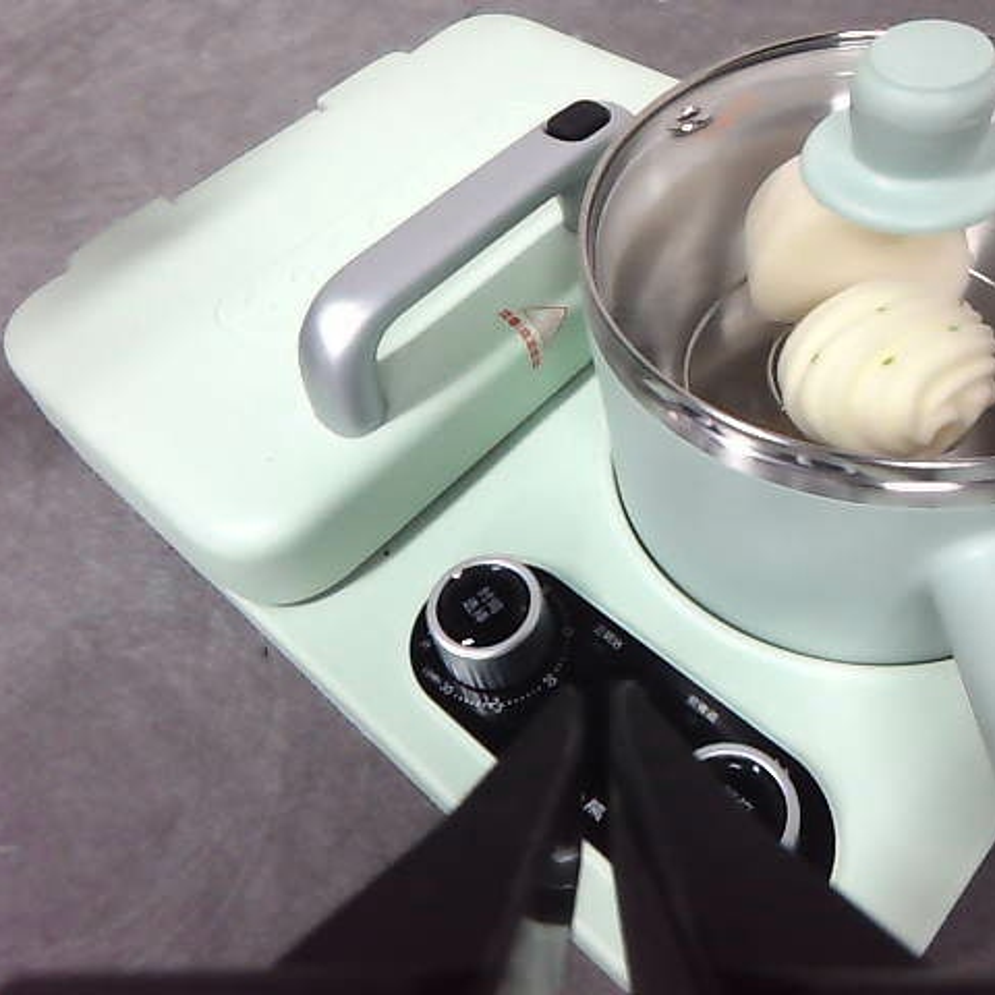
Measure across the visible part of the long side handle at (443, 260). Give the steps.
Physical size ~ 13.1 cm
Opposite edges: (309, 398), (596, 104)
Size in pixels = sqrt((596 - 309)**2 + (398 - 104)**2) = 411 px
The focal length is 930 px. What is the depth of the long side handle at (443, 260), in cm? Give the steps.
Distance = focal length * physical size / size in pixels = 930 * 13.1 / 411 = 29.6 cm
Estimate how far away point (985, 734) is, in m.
0.193
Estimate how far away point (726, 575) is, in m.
0.249
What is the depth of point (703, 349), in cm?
28.4
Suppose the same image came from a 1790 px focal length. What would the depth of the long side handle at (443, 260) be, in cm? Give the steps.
Distance = focal length * physical size / size in pixels = 1790 * 13.1 / 411 = 57.1 cm
